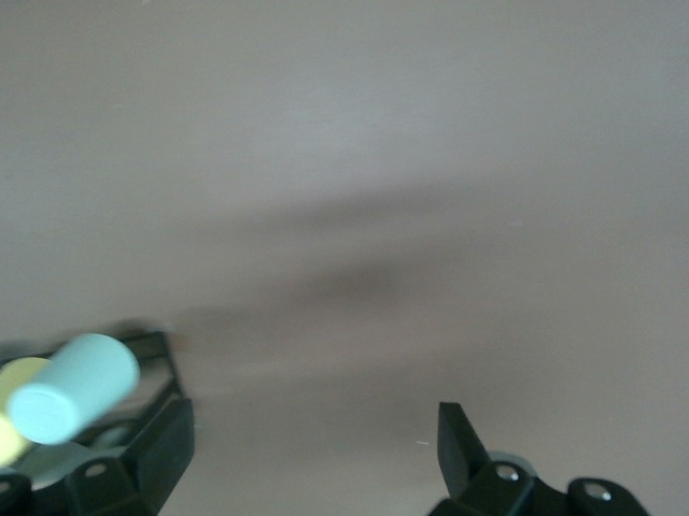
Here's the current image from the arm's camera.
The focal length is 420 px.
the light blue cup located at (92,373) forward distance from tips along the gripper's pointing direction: 0.191 metres.
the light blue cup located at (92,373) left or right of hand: Left.
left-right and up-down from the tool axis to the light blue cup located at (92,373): 0.209 metres left / 0.062 metres down.
